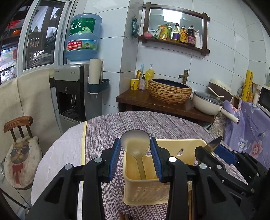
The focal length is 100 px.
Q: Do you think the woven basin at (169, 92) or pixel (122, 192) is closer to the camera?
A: pixel (122, 192)
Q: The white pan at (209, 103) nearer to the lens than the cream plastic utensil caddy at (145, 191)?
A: no
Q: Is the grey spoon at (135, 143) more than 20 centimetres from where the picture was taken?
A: no
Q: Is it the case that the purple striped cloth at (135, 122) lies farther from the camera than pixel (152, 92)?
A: no
